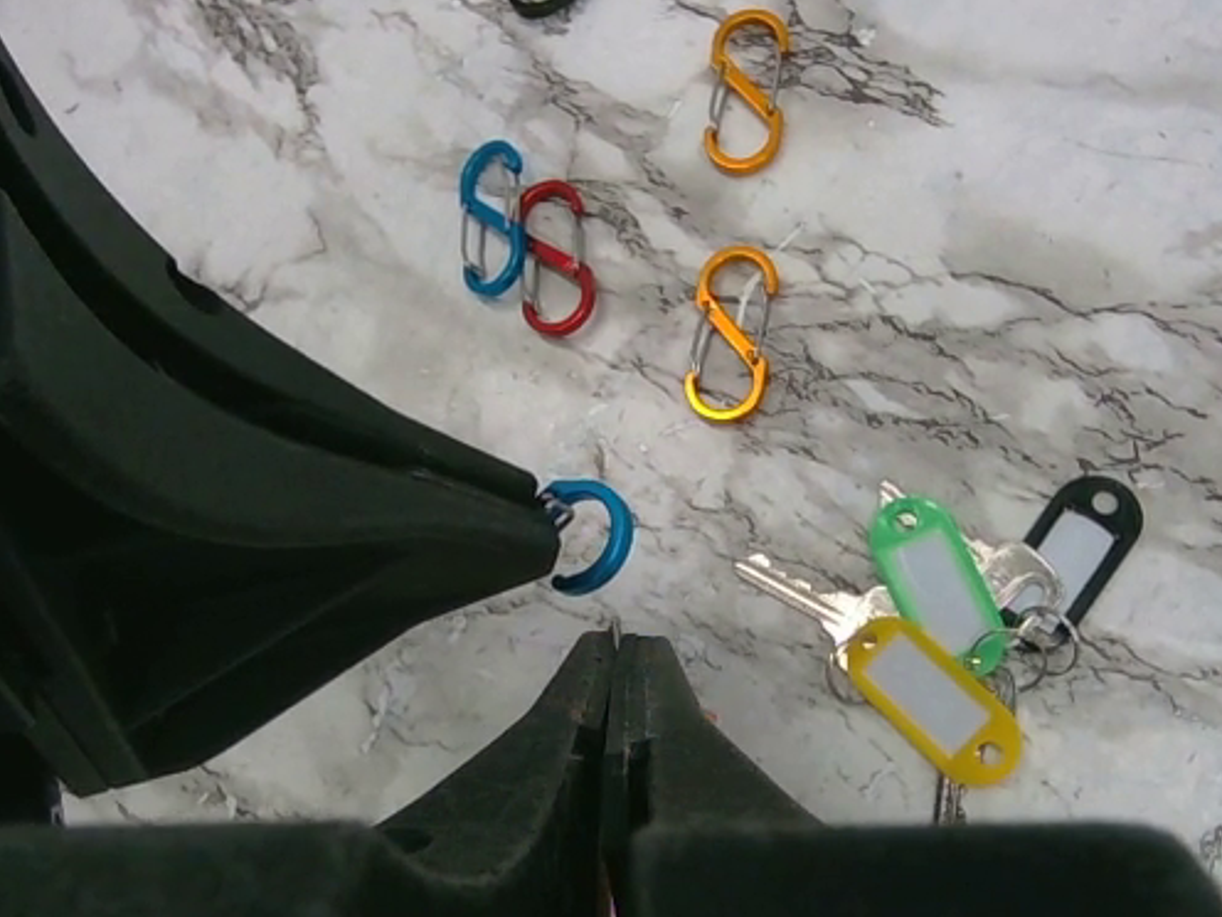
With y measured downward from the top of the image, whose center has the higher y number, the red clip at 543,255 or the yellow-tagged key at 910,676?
the yellow-tagged key
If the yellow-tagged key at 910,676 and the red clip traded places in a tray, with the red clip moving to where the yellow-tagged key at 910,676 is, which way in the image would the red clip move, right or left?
right
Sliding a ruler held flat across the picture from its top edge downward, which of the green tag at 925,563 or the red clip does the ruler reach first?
the red clip
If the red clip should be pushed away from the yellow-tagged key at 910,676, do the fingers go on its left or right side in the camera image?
right
